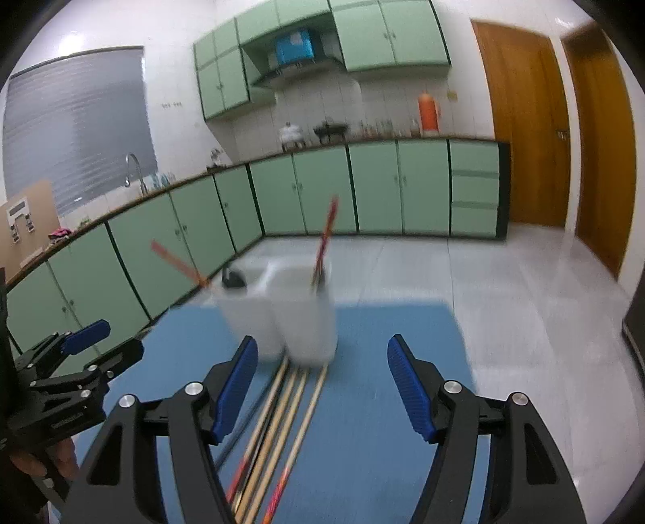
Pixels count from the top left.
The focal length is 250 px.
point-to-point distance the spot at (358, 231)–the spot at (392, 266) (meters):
0.6
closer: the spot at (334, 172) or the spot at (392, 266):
spot at (392, 266)
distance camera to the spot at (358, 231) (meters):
1.9
